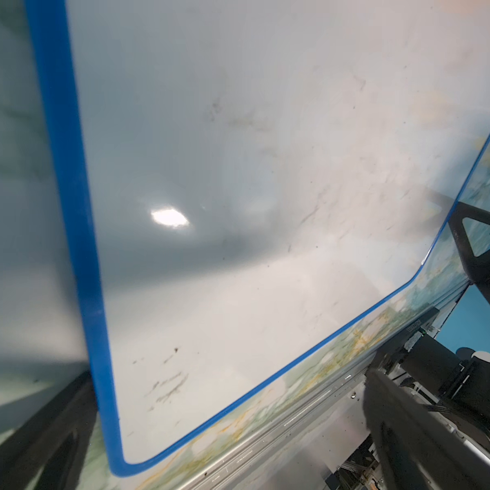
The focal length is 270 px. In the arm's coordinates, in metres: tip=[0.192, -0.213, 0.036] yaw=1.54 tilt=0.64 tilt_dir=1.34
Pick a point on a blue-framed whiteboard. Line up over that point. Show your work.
Blue-framed whiteboard: at (283, 126)
Spot straight below the gripper: (188, 332)
Offset right in the picture ≈ 0.040 m
Offset up in the picture ≈ 0.070 m
Picture right, in the arm's axes = (cos(yaw), sin(yaw)) = (cos(1.54), sin(1.54)) = (0.031, 1.000)
Picture up, in the arm's axes = (-sin(yaw), cos(yaw)) = (-1.000, 0.031)
Move = offset right · picture right + offset up · picture up = 0.040 · (0.031, 1.000) + 0.070 · (-1.000, 0.031) = (-0.069, 0.042) m
New position = tip + move = (0.192, -0.213) + (-0.069, 0.042) = (0.123, -0.171) m
Length of the move = √((-0.069)² + 0.042²) = 0.081 m
Lined up to begin with (within 0.02 m)? 0.081 ≥ 0.02, so no
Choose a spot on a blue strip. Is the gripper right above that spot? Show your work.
Blue strip: at (69, 126)
Spot straight below the gripper: (188, 332)
Offset right in the picture ≈ -0.021 m
Offset up in the picture ≈ 0.079 m
Picture right, in the arm's axes = (cos(yaw), sin(yaw)) = (cos(1.54), sin(1.54)) = (0.031, 1.000)
Picture up, in the arm's axes = (-sin(yaw), cos(yaw)) = (-1.000, 0.031)
Move = offset right · picture right + offset up · picture up = -0.021 · (0.031, 1.000) + 0.079 · (-1.000, 0.031) = (-0.080, -0.019) m
New position = tip + move = (0.192, -0.213) + (-0.080, -0.019) = (0.112, -0.232) m
Length of the move = √((-0.080)² + (-0.019)²) = 0.082 m
Lined up (within 0.02 m)? 0.082 ≥ 0.02, so no
